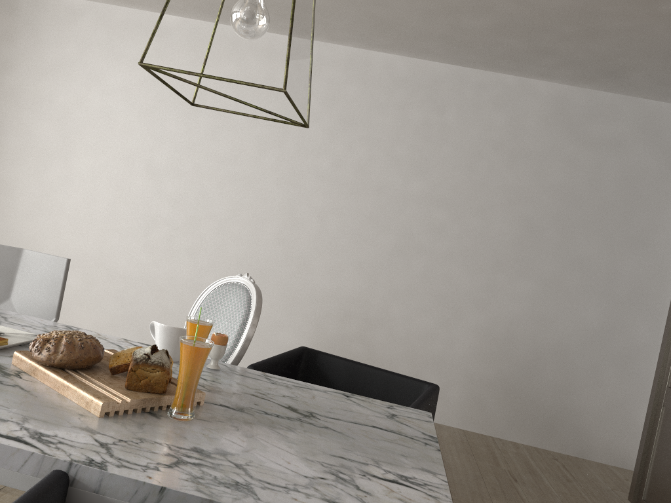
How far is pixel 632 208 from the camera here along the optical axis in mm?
3772

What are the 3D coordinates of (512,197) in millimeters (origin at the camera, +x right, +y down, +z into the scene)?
(1176, -359, 3856)

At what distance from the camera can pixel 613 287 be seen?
377cm

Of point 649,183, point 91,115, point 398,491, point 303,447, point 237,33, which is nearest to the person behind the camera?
point 398,491

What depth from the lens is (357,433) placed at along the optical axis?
1349mm

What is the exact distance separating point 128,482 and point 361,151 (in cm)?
329

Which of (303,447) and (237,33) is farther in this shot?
(237,33)

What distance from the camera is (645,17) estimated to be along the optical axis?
2.75 metres

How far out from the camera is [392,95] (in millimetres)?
3951

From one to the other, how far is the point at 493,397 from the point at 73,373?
123 inches

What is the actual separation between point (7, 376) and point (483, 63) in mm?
3371

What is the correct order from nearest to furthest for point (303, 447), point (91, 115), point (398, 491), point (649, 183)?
point (398, 491), point (303, 447), point (649, 183), point (91, 115)

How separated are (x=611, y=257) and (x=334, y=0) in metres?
2.37

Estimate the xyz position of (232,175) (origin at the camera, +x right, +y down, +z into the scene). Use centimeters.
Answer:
(-72, -53, 405)

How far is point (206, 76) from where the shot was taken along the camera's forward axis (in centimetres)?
115

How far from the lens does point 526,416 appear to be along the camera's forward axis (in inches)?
150

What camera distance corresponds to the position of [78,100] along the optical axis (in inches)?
165

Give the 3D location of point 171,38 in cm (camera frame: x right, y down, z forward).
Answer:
(-116, -151, 412)

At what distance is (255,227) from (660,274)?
8.79 feet

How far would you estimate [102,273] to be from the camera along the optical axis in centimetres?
414

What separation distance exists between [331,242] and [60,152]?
2072 millimetres

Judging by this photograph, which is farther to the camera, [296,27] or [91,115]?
[91,115]

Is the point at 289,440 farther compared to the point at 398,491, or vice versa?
the point at 289,440
